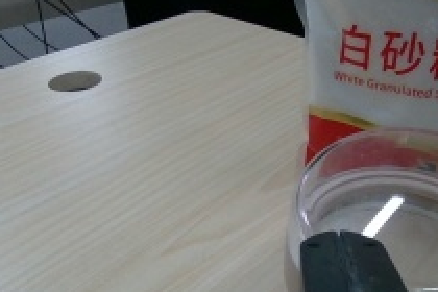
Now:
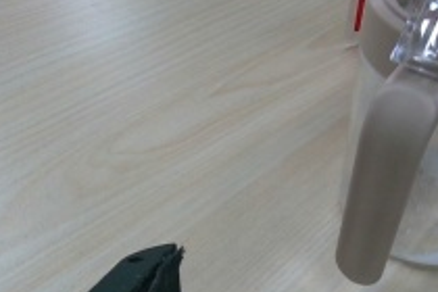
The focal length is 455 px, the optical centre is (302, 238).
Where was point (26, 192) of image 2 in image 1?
out of view
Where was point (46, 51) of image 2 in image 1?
[3, 207]
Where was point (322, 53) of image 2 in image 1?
[274, 196]
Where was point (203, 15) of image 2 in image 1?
[161, 156]
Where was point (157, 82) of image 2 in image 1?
[110, 240]
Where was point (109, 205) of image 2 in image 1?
out of view
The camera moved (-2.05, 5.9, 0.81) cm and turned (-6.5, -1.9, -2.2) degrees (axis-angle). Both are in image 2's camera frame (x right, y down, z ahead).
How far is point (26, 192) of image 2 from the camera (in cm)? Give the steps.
Match in image 1: out of view, so can't triangulate
Estimated depth: about 20.6 cm
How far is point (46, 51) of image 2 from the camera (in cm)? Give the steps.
Match in image 1: (3, 207)
Lens distortion: small
With the camera's turn undone = (3, 207) rotated by (6.5, 1.9, 2.2) degrees = (22, 145)
Shift in y = 145 - 51 = 94 px
Pixels from centre = 145 - 238 = -93 px
Depth = (focal length * move down - pixels from centre * move ahead) / shift = (455 * 5.9 - (-93) * 0.81) / 94 = (2684.5 - (-75.33)) / 94 = 2759.83 / 94 = 29.4 cm
